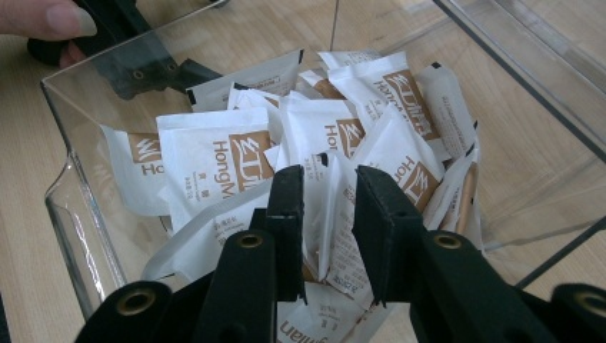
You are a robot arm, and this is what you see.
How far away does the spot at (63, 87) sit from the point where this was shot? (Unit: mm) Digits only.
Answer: 116
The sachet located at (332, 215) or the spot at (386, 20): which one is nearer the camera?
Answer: sachet located at (332, 215)
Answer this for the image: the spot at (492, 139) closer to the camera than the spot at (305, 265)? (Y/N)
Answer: N
